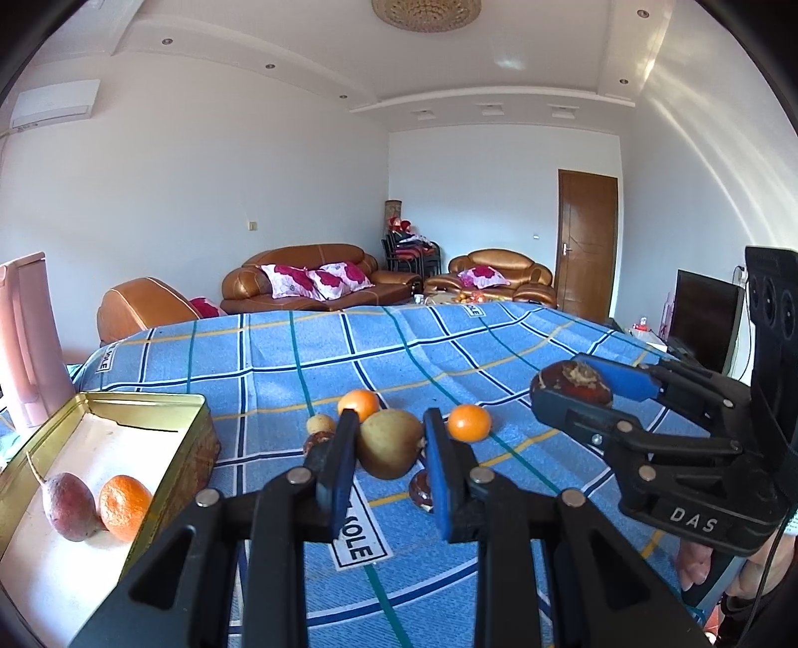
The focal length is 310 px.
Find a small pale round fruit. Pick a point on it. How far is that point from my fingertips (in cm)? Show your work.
Where the fingertips would meet: pixel (389, 420), depth: about 13.1 cm
Small pale round fruit: pixel (389, 437), depth: about 10.0 cm
Ahead = object depth - fingertip depth = 10.0 - 13.1 = -3.1 cm
Right of the fingertips: about 0.0 cm
Down from the fingertips: about -0.2 cm
Distance = sqrt(ahead^2 + right^2 + down^2) = sqrt((-3.1)^2 + 0.0^2 + (-0.2)^2) = 3.1 cm
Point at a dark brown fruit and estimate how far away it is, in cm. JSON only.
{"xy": [574, 379], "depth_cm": 13.4}
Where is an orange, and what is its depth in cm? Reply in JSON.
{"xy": [469, 421], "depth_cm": 26.3}
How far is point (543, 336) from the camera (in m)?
0.471
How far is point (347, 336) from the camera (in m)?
0.433
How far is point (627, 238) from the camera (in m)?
3.036
